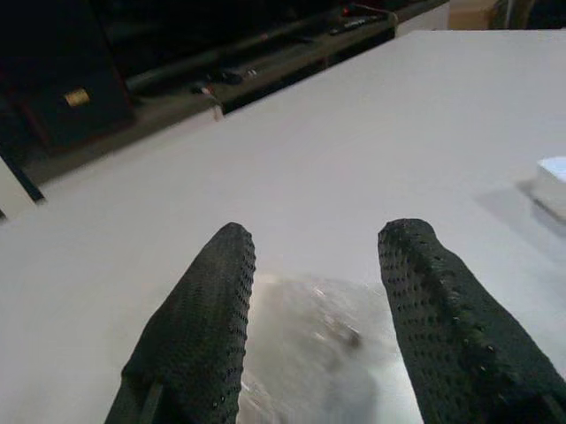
- How much distance separates the camera from the point at [437, 268] (centimetres)? Round it.
- 7 cm.
- If I'm looking through this camera, how far away is the point at [453, 202] (centimetres)? Round it.
- 33 cm.
- Which one's nearer, the point at [220, 279] or the point at [11, 101]?
- The point at [220, 279].
- Estimate the distance from the camera to the point at [203, 279]. Give it in centimetres. Round it.
- 7 cm.
- For my depth test, please say which of the point at [455, 342] and the point at [512, 179] is the farther object.
- The point at [512, 179].
